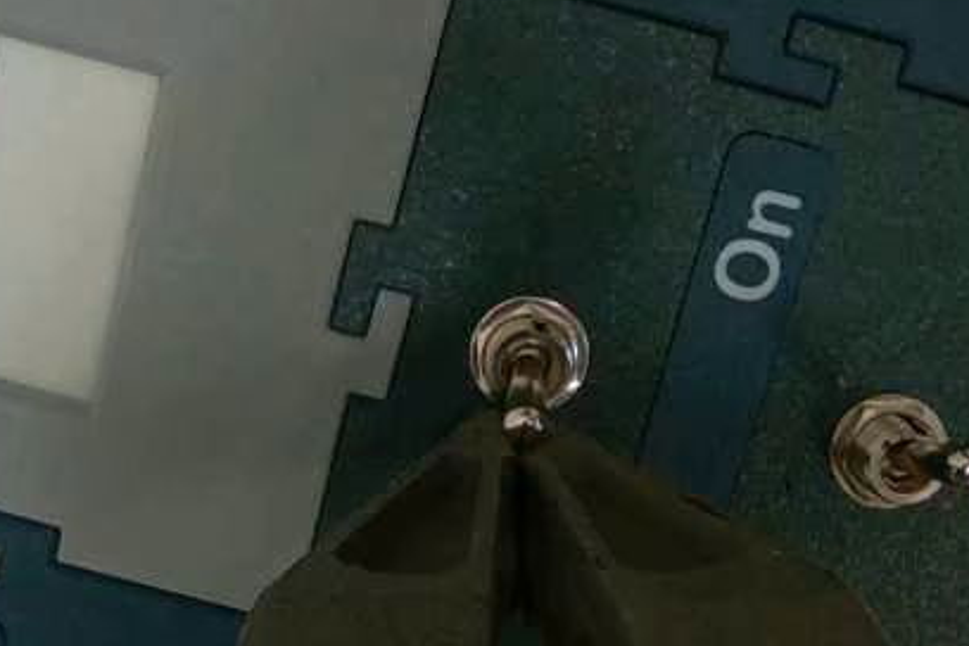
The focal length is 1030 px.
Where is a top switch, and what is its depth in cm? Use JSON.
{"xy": [533, 362], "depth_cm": 14.5}
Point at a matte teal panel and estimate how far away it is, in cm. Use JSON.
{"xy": [670, 74], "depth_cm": 14.1}
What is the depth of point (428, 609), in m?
0.08
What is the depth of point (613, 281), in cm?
14.5
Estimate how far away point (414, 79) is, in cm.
14.3
